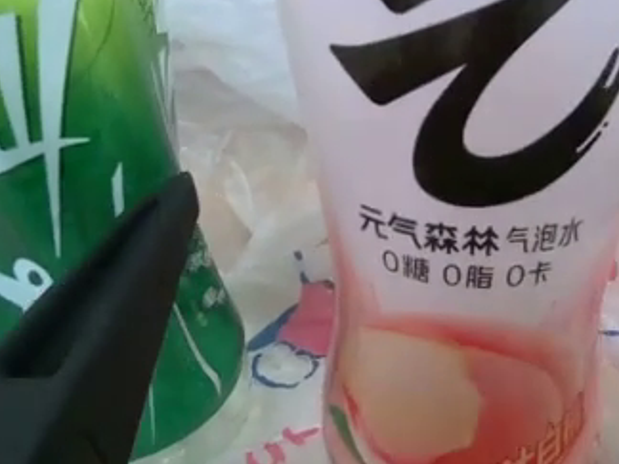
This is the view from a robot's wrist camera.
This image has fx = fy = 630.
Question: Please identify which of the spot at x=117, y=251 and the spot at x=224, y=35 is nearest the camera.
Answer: The closer one is the spot at x=117, y=251.

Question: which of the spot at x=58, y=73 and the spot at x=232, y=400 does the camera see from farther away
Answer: The spot at x=232, y=400 is deeper.

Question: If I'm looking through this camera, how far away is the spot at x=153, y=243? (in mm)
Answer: I'd say 103 mm.

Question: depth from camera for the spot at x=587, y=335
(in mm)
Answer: Looks like 115 mm.

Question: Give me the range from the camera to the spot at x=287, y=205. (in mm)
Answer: It's 246 mm away.

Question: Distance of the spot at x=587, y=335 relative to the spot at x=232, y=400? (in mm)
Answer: Around 112 mm, point to point.

